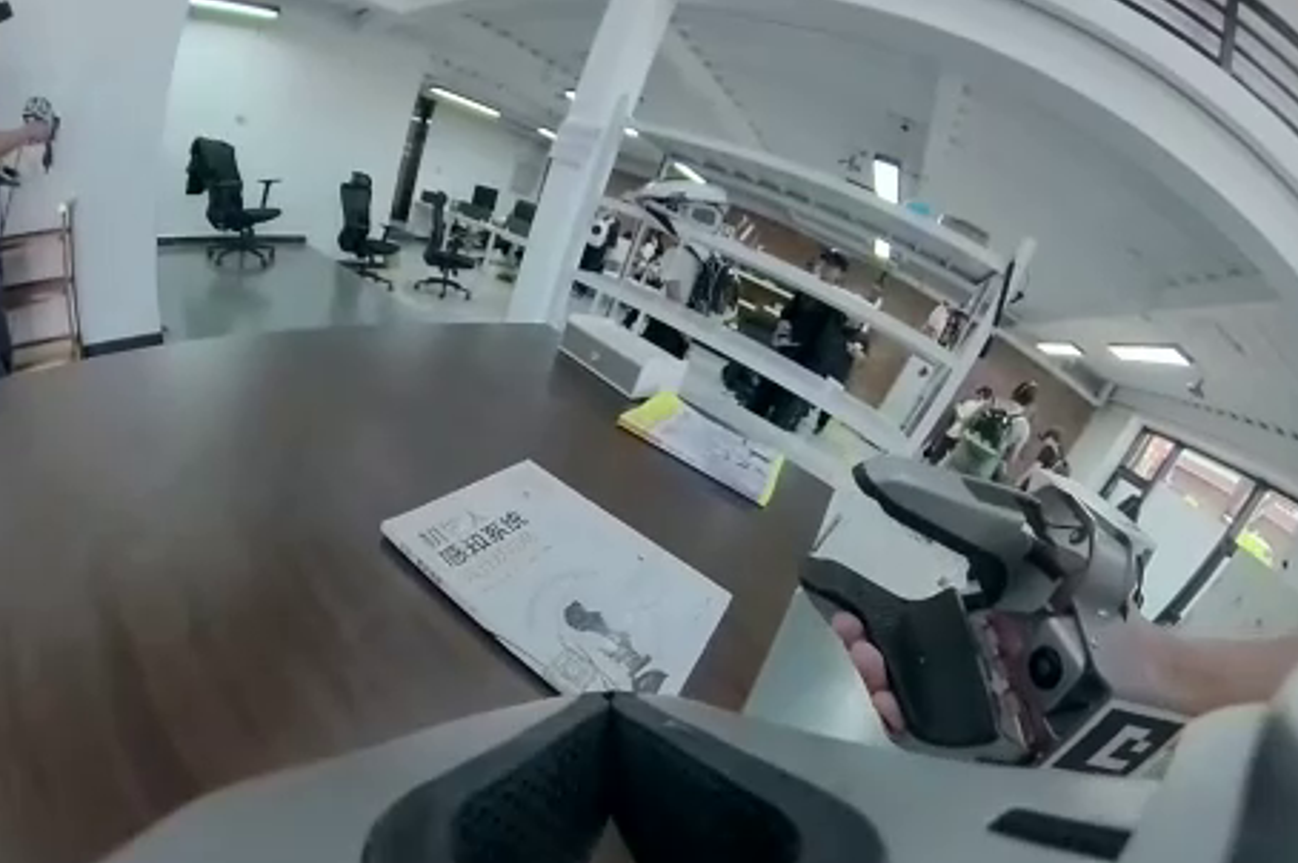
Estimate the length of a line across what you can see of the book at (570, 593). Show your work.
Physical size ≈ 27.4 cm
Edge pixels: (432, 501), (691, 674)
Size in the image = √((691 − 432)² + (674 − 501)²) = 311 px
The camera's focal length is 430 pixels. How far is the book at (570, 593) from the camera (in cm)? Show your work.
Depth = focal length × physical size / size in the image = 430 × 27.4 / 311 = 37.9 cm
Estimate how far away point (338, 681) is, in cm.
23.2
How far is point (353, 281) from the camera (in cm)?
363.8
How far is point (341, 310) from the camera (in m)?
3.020
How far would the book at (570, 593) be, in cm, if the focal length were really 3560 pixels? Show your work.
Depth = focal length × physical size / size in the image = 3560 × 27.4 / 311 = 313.6 cm
